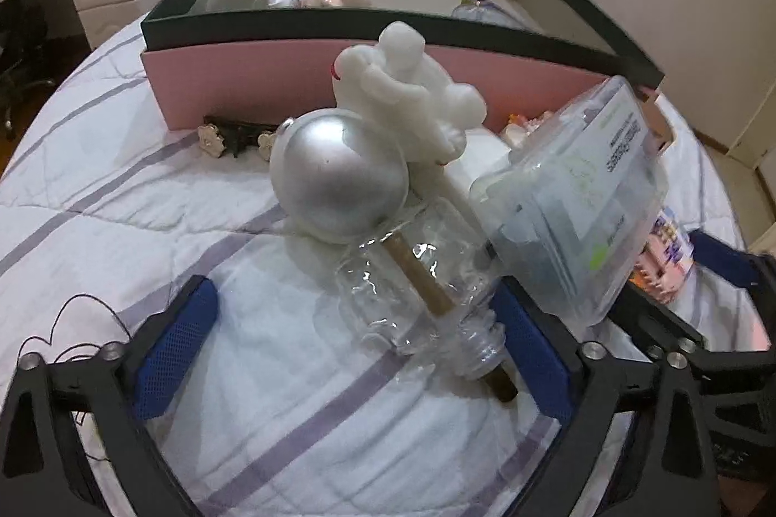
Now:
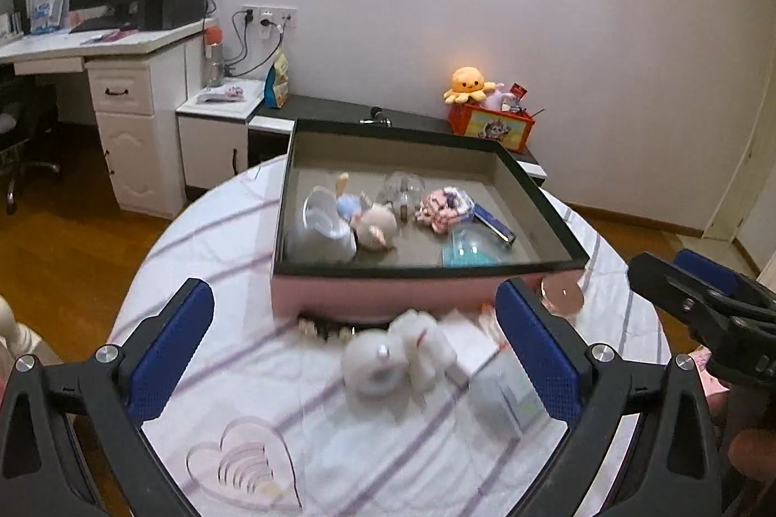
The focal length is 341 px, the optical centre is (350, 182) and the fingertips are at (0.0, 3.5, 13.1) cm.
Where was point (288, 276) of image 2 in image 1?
[177, 48]
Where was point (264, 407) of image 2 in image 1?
[114, 277]
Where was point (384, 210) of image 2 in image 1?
out of view
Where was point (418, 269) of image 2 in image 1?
[389, 13]
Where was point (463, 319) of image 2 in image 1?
[478, 129]
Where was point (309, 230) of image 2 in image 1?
out of view
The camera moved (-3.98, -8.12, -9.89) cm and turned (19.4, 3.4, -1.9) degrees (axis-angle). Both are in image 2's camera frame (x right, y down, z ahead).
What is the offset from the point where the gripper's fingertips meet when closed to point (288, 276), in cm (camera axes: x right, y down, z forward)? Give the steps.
Same point in image 1: (177, 48)
Lens distortion: too large to triangulate
Depth by eye: about 22.2 cm
Right of the camera: about -4.2 cm
Down from the camera: about 6.4 cm
From the fingertips = (right, down, depth) - fingertips = (-4.2, 6.4, 22.2) - (0.0, 3.5, 13.1) = (-4.2, 2.9, 9.1) cm
Would the fingertips close on that exact spot? no
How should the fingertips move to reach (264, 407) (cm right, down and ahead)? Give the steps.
Same point in image 1: (114, 277)
Lens distortion: too large to triangulate
Depth by eye: about 17.8 cm
Right of the camera: about -5.5 cm
Down from the camera: about 14.3 cm
From the fingertips = (right, down, depth) - fingertips = (-5.5, 14.3, 17.8) - (0.0, 3.5, 13.1) = (-5.5, 10.8, 4.7) cm
Would the fingertips close on that exact spot? no
